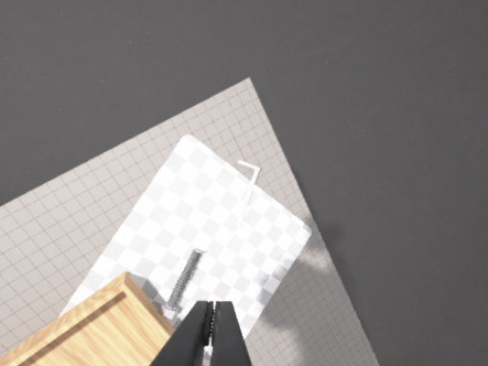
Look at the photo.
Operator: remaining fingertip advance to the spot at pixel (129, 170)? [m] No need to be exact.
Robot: It's 0.19 meters.
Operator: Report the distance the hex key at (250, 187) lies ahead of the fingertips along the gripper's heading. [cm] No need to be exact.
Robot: Roughly 23 centimeters.
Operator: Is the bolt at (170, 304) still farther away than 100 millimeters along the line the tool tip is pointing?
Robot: yep
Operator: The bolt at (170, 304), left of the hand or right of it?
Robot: Left, as far as I can tell.
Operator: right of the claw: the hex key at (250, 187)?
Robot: yep
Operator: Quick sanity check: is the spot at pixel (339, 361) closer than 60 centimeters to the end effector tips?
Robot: yep
